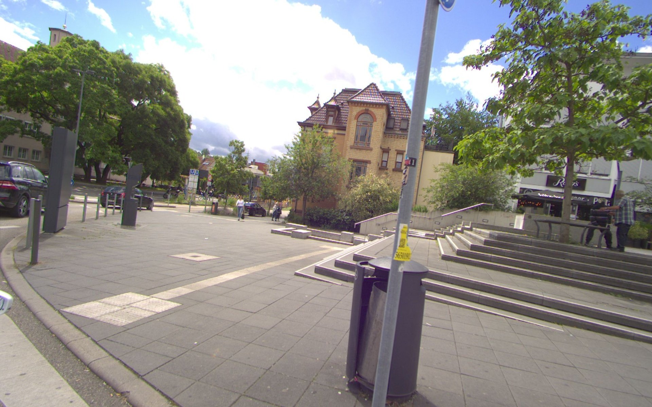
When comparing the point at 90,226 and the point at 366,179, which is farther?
the point at 366,179

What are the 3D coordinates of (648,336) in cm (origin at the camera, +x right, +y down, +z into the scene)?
(439, 164, 459)

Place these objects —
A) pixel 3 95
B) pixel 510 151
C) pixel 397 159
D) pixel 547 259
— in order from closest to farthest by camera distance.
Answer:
pixel 547 259 < pixel 510 151 < pixel 397 159 < pixel 3 95

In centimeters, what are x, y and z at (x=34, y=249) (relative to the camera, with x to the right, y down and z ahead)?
(-574, 70, 655)

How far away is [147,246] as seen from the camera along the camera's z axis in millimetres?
8382

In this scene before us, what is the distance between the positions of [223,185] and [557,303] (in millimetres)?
27952

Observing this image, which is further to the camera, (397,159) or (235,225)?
(397,159)

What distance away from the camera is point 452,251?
8827 millimetres

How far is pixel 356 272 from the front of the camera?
6748 mm

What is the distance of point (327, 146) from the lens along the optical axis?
88.4ft

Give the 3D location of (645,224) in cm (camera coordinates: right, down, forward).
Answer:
(1926, 69, 2031)

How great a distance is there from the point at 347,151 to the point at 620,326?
24714 mm

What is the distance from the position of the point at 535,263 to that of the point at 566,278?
0.63 meters

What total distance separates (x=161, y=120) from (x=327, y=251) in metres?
37.2

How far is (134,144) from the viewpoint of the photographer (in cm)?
3931

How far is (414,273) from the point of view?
6524 millimetres

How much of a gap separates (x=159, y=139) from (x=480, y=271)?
4320 cm

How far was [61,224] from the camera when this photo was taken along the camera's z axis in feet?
34.4

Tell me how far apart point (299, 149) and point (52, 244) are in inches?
752

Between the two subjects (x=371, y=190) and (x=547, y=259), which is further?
(x=371, y=190)

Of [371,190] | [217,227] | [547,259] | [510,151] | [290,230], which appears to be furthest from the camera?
[371,190]

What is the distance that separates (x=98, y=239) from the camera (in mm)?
8443

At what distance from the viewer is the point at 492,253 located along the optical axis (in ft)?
26.5
